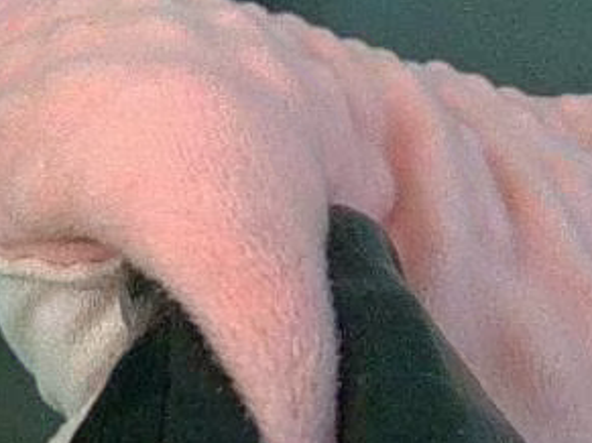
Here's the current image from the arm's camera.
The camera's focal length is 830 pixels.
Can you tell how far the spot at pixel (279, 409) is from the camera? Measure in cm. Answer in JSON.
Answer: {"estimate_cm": 6.2}
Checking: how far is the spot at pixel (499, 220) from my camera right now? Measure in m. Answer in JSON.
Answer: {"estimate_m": 0.118}
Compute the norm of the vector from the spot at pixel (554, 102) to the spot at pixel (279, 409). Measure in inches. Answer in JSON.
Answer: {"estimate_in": 4.4}
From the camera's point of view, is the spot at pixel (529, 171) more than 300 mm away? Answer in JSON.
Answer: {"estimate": false}
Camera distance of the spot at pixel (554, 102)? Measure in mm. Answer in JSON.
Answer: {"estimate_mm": 156}
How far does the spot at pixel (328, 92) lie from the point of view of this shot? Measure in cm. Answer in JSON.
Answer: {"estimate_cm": 11.4}
